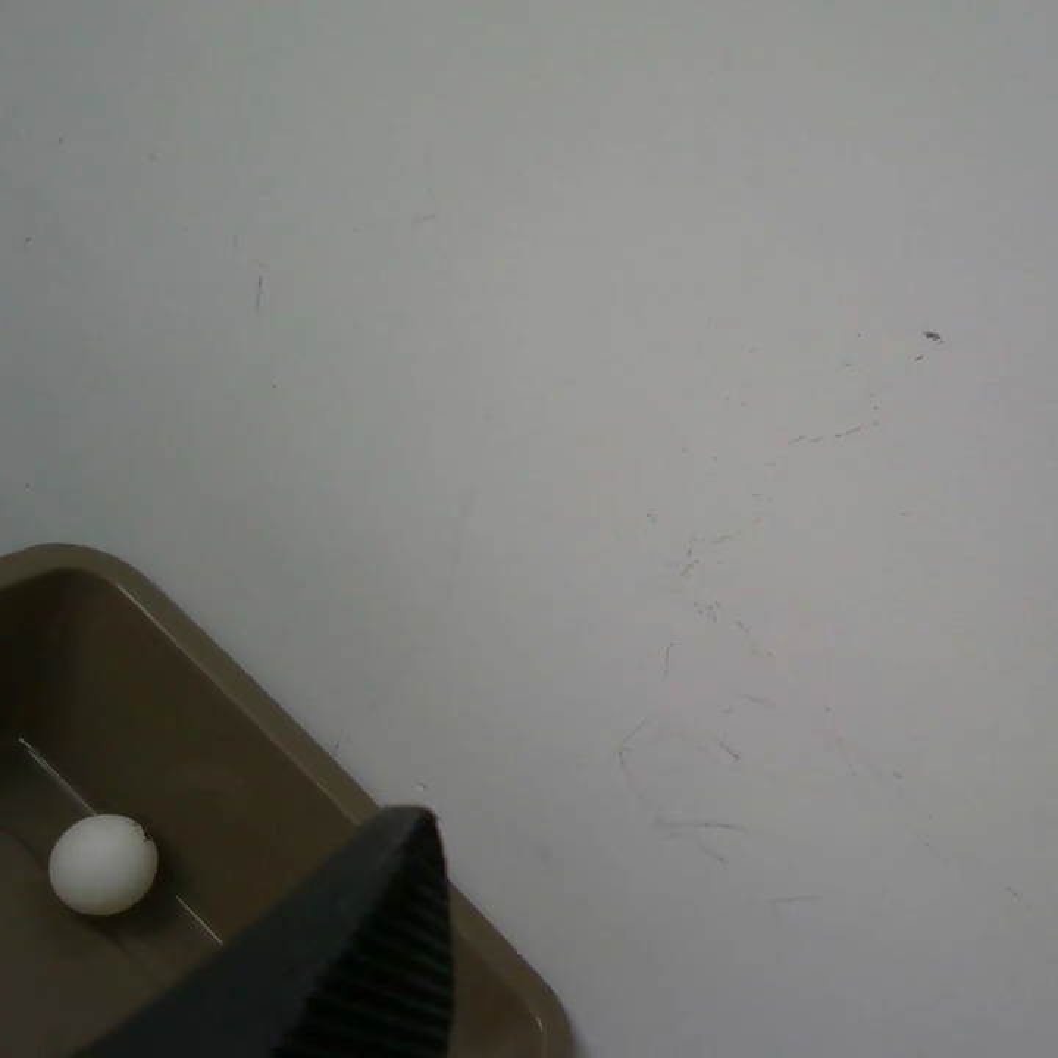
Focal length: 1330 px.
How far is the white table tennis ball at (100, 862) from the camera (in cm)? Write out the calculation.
Physical size ≈ 3.9 cm
Opposite edges: (67, 830), (137, 899)
Size in the image = √((137 − 67)² + (899 − 830)²) = 98 px
Depth = focal length × physical size ÷ size in the image = 1330 × 3.9 ÷ 98 = 52.9 cm
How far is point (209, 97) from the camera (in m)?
0.494
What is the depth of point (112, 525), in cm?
57.9
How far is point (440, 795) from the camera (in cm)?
55.1
